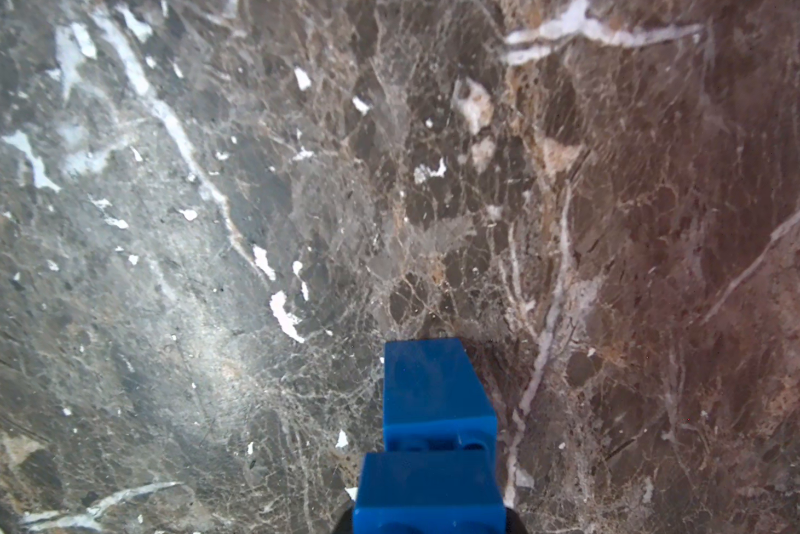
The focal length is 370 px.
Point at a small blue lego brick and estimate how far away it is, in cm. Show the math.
Pixel: (441, 414)
Opposite edges: (383, 402), (489, 402)
Span in the image = 489 - 383 = 106 px
Actual span ~ 3.1 cm
Depth = focal length * actual span / span in the image = 370 * 3.1 / 106 = 10.8 cm
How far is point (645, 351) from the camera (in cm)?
16.7
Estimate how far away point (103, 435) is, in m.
0.156
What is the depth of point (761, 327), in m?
0.168
